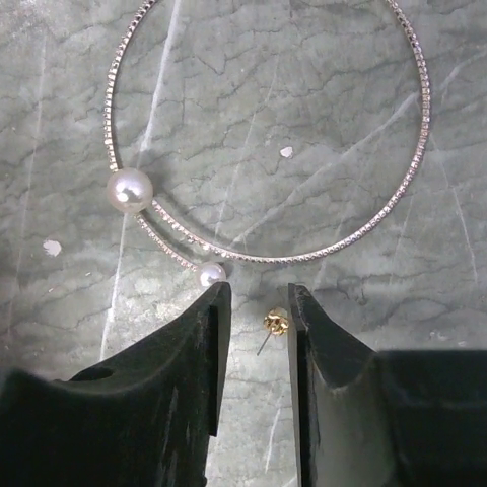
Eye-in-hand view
To get to the small pearl at (212, 274), must the large pearl at (129, 187) move right or left in the picture?

Right

The large pearl at (129, 187) stays where it is. Does the small pearl at (212, 274) need to move up or down in the image to get there?

Up

